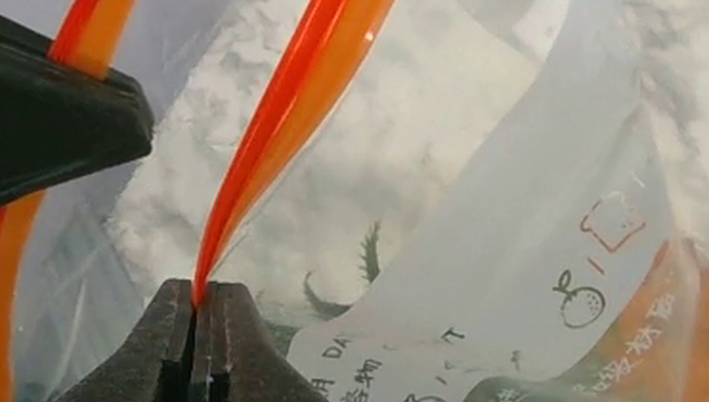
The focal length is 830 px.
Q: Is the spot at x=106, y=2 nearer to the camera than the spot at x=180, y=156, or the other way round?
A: the spot at x=106, y=2
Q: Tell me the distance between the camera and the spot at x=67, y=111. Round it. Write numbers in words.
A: sixteen centimetres
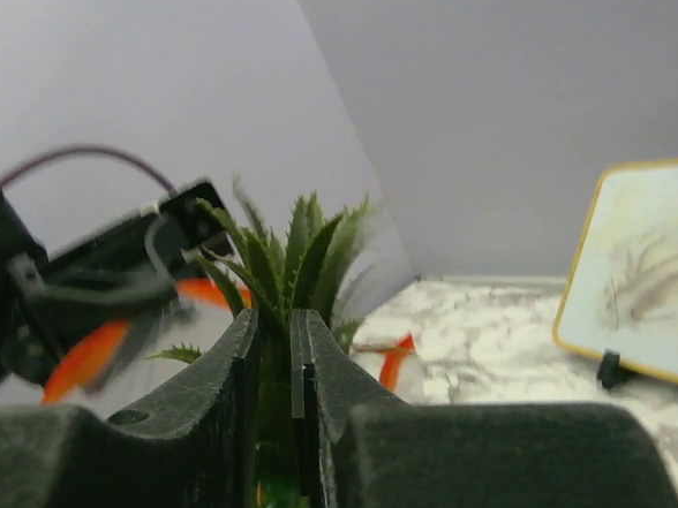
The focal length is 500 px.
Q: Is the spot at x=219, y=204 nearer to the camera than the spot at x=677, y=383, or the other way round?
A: the spot at x=219, y=204
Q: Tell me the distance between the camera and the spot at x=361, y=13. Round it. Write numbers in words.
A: eighty centimetres
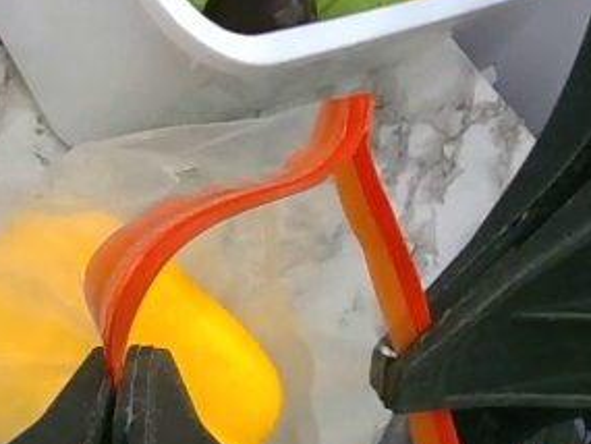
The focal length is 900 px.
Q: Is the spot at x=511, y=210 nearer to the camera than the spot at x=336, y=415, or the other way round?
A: the spot at x=511, y=210
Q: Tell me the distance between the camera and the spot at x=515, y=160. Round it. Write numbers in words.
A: seventy-five centimetres
